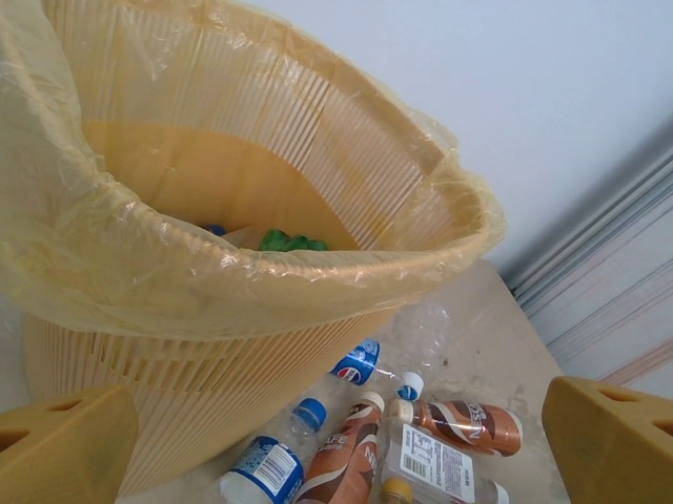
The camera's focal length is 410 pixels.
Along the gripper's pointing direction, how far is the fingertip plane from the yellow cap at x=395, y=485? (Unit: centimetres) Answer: approx. 18.4cm
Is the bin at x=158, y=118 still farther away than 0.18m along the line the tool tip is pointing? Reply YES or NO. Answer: YES
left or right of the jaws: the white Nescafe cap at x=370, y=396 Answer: right
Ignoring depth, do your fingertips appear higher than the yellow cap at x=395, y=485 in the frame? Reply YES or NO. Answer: YES
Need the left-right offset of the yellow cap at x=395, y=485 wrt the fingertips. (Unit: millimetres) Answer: right: 59mm
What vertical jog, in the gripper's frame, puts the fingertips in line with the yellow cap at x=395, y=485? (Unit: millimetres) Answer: down: 306mm
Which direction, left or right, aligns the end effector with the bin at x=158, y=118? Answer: left
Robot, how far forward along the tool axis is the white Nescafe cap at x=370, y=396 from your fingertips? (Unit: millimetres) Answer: approx. 278mm
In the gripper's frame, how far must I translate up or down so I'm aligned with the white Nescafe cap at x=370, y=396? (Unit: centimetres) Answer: down: 28.4cm
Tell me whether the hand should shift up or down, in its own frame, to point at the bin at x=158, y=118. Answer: up
